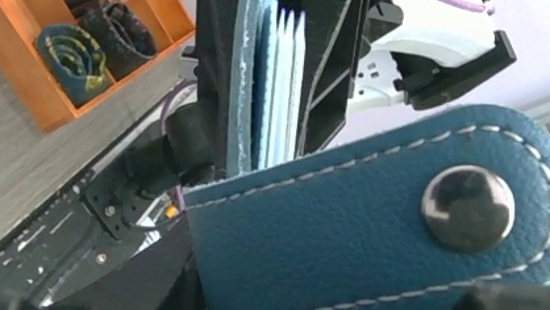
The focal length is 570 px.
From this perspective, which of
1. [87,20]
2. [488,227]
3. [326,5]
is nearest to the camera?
[488,227]

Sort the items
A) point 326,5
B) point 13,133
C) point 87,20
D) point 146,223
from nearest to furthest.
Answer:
point 326,5, point 13,133, point 87,20, point 146,223

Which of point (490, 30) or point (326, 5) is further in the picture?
point (490, 30)

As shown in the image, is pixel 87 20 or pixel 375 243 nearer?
pixel 375 243

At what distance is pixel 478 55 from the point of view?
508mm

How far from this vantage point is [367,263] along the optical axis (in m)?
0.071

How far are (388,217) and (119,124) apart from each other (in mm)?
673

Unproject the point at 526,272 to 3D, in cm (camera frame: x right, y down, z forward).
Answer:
(2.9, 1.4, 6.7)

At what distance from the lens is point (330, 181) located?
0.072m

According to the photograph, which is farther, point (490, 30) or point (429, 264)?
point (490, 30)

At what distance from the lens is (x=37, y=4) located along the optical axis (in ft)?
2.038

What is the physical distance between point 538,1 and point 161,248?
2.689 feet

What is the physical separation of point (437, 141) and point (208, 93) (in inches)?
7.07

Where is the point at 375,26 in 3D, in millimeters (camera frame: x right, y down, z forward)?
(67, -85, 373)

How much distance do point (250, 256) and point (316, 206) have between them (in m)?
0.011

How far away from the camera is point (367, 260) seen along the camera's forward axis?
0.071 meters

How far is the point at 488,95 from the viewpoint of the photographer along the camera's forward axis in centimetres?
85.1

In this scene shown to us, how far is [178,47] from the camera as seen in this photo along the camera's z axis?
81.0 centimetres

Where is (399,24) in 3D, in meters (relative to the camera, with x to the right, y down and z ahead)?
(0.085, -0.090, 0.385)

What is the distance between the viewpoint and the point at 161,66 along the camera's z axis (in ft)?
2.751

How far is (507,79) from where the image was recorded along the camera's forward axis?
835 mm

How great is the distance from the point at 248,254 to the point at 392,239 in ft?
0.062
